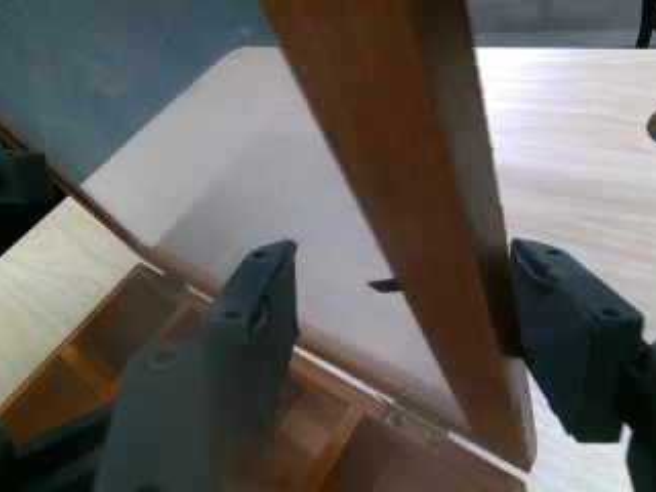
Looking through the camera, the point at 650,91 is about 29.3 cm away.
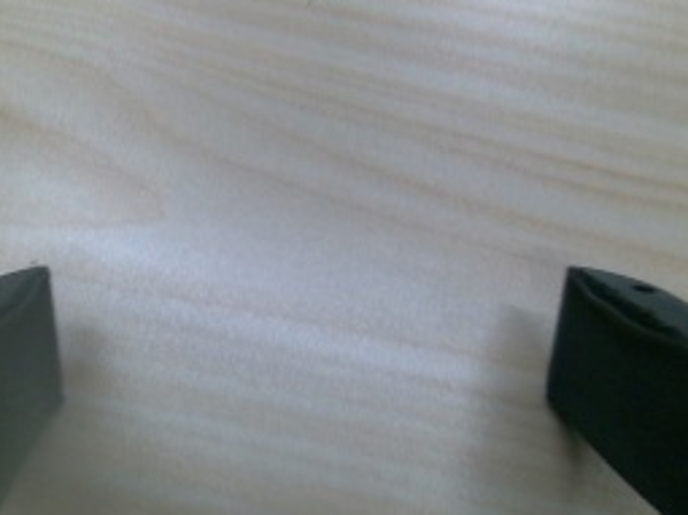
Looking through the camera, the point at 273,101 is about 12.1 cm away.
